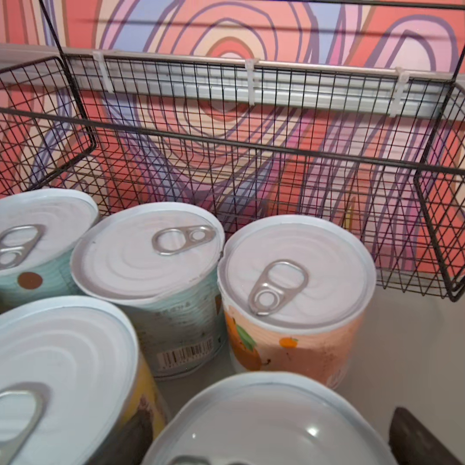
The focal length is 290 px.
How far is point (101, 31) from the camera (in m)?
0.313
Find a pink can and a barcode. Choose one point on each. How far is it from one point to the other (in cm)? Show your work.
Pink can: pixel (296, 271), depth ≈ 13.9 cm
Barcode: pixel (175, 358), depth ≈ 15.5 cm
Gap in the image plane ≈ 7.6 cm
Depth gap = 15.5 − 13.9 = 1.6 cm
Total distance = √(gap in the image plane² + depth gap²) = √(7.6² + 1.6²) = 7.8 cm
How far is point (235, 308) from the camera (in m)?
0.126
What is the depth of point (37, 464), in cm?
8.1
